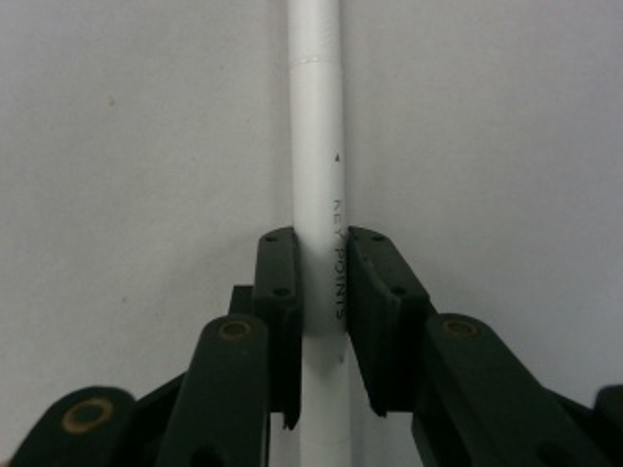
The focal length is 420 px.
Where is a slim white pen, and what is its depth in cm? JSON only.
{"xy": [316, 86], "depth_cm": 9.2}
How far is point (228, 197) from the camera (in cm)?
11.4
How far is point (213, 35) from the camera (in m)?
0.113
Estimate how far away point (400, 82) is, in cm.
11.3
